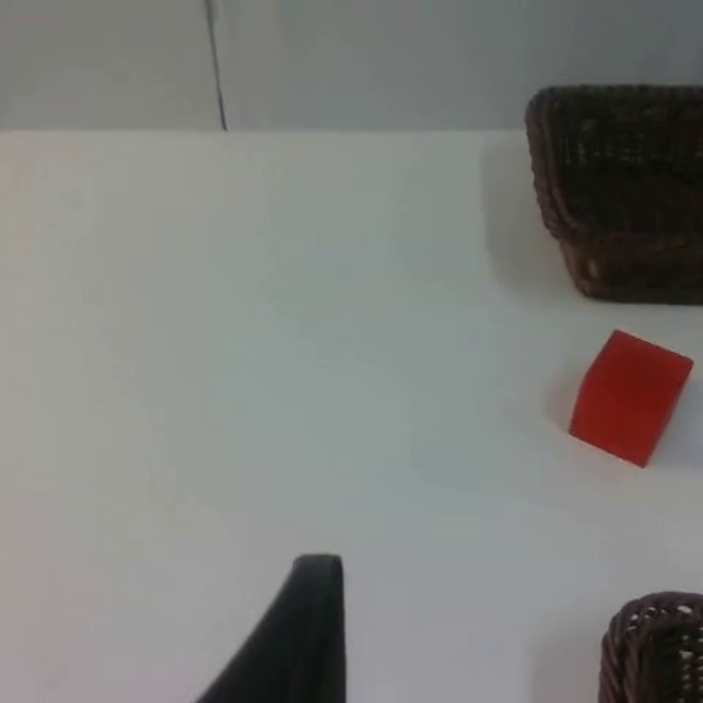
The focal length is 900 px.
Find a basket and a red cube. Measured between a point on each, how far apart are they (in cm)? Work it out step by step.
Basket: pixel (680, 194), depth ≈ 68.3 cm
Red cube: pixel (631, 387), depth ≈ 50.1 cm
Difference in the image plane ≈ 16.8 cm
Depth difference = 68.3 - 50.1 = 18.2 cm
Distance = √(difference in the image plane² + depth difference²) = √(16.8² + 18.2²) = 24.8 cm
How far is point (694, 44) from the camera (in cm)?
71.3
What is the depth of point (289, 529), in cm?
49.3
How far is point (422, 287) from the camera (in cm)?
63.0
